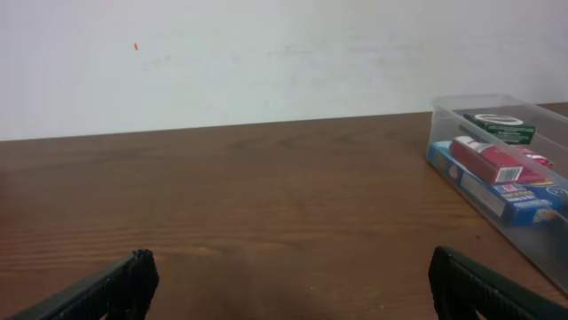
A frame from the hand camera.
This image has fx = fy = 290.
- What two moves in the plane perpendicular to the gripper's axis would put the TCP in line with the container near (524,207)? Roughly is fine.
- Right by 10in; down by 4in.
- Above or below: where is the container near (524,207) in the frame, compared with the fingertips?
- Above.
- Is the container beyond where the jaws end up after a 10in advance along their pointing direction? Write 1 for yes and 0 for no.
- 0
